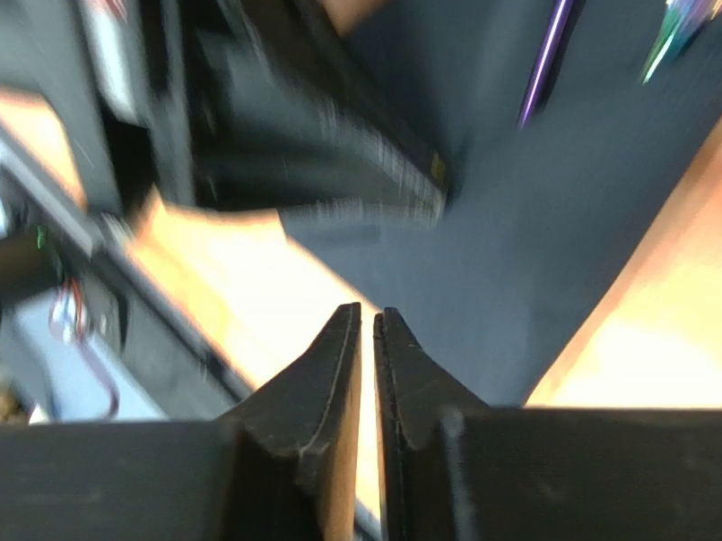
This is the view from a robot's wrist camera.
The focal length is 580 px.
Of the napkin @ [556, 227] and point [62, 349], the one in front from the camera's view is the napkin @ [556, 227].
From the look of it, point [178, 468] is 1.3 inches from the camera.
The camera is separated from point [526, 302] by 7.7 inches.
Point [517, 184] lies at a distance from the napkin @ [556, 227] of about 0.7 inches.
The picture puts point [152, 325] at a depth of 17.3 inches.
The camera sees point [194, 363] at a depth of 16.5 inches.
